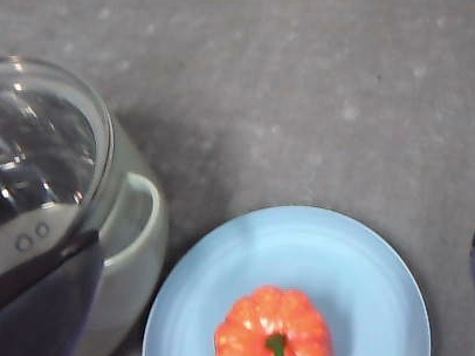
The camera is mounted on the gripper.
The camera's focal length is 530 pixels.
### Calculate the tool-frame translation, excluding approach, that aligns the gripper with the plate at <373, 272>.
Right: 0.066 m, down: 0.167 m.

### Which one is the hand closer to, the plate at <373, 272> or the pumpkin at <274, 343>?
The pumpkin.

